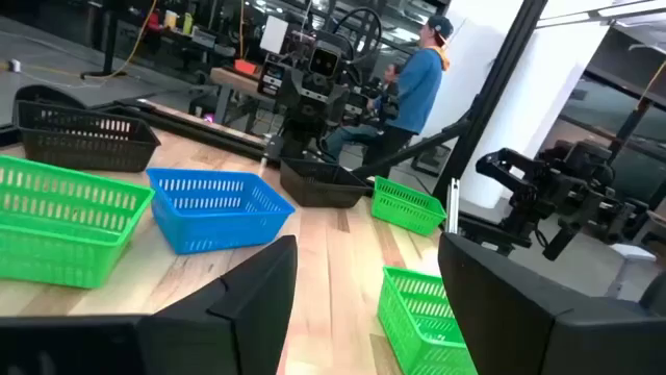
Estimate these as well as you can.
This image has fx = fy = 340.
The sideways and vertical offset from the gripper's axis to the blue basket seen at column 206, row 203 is 7.5 in to the left and 4.7 in down.
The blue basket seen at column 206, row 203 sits 15.8 in from the gripper's fingertips.
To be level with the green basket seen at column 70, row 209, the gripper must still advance 8.7 in.
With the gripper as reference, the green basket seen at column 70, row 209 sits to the left.
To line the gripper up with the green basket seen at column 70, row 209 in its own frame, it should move 11.3 in to the left and 3.2 in down.
